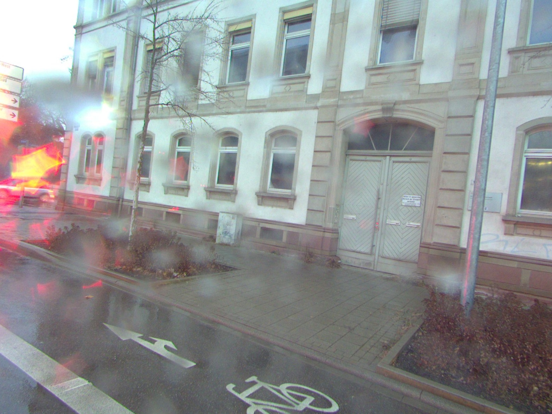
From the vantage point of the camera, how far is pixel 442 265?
7961 millimetres

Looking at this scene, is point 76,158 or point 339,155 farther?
point 76,158

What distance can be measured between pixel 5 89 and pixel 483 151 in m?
17.4

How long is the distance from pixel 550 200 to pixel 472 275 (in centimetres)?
224

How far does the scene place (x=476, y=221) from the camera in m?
7.71

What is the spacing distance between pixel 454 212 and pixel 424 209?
36.5 inches

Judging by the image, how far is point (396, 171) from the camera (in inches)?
366

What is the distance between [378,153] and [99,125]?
13.6 meters

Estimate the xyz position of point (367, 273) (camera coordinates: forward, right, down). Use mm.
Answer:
(8828, 2411, 1695)

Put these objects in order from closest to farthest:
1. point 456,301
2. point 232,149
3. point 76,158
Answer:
point 456,301 → point 232,149 → point 76,158

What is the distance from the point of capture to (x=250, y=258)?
10049 millimetres

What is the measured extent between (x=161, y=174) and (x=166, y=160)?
600mm

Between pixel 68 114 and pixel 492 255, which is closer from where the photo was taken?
pixel 492 255

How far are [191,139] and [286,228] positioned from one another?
536 cm

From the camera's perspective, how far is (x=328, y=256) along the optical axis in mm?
9731

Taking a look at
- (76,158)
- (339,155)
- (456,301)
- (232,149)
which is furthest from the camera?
(76,158)

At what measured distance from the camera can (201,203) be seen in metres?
12.9

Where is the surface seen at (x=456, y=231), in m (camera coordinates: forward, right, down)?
(7.85, 4.28, 0.55)

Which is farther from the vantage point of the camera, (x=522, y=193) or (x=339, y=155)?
(x=339, y=155)

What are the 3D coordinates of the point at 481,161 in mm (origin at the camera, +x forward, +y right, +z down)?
(7772, 4814, -1017)

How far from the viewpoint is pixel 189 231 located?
13045 mm

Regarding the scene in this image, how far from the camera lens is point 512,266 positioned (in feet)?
23.6

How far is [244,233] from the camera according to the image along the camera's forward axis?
37.8ft
